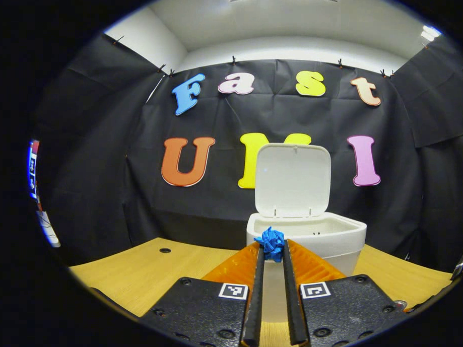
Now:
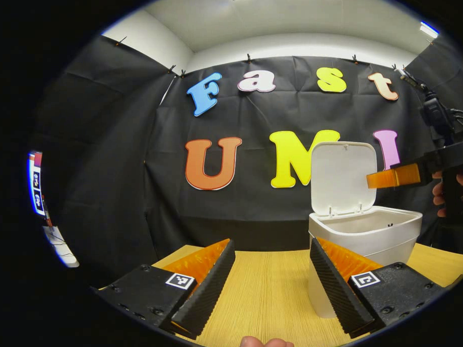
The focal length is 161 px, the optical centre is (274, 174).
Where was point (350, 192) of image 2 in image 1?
[299, 196]
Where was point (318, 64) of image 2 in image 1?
[300, 67]
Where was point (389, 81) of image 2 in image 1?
[373, 86]
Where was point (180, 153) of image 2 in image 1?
[159, 149]
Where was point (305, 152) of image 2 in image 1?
hidden
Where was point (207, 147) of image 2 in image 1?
[183, 145]
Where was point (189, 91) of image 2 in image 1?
[173, 90]
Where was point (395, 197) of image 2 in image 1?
[367, 205]
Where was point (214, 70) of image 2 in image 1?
[199, 71]
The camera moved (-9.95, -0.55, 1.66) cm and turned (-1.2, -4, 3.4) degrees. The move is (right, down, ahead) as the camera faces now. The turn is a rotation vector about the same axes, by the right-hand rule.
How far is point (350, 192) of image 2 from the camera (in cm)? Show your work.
Match in image 1: (299, 196)
Lens distortion: too large to triangulate
Depth by eye ~ 36.3 cm
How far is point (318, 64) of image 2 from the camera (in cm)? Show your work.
Match in image 1: (300, 67)
Lens distortion: too large to triangulate
Depth by eye ~ 76.7 cm
